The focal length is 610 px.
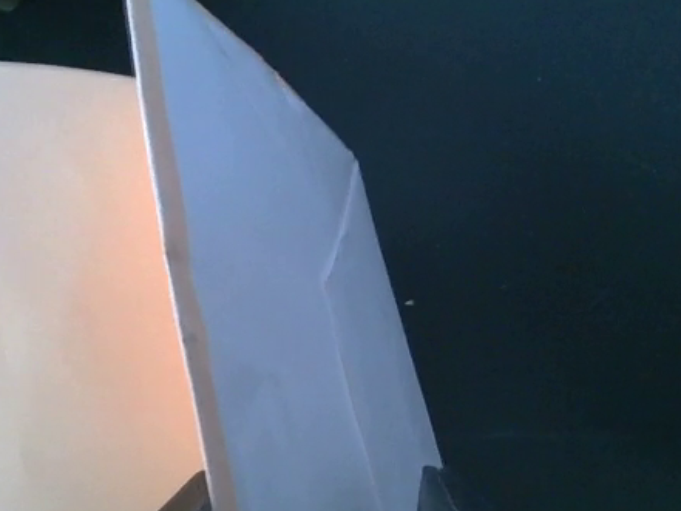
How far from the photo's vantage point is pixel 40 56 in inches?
13.64

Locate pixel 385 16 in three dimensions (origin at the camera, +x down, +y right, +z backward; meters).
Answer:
(-0.095, 0.018, -0.247)

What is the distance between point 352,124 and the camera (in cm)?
24.2

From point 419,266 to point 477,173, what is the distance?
0.124 feet

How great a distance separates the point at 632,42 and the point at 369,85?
0.302 feet

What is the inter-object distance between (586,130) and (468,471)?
0.116 metres

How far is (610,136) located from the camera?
7.77 inches

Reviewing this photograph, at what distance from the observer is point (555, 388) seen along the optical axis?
0.608ft

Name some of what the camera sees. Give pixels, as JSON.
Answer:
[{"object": "pale bag panel", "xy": [284, 318]}]

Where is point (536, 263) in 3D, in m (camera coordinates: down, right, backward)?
(0.003, 0.063, -0.197)

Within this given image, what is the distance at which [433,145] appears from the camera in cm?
22.4

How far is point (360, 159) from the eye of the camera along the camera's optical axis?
236 mm

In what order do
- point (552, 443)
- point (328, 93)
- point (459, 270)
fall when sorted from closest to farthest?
point (552, 443)
point (459, 270)
point (328, 93)

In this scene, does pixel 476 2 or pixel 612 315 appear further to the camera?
pixel 476 2

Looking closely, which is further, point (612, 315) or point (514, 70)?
point (514, 70)

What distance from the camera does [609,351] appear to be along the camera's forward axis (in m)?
0.182

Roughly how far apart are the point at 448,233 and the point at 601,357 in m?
0.063

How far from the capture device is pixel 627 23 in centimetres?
20.4
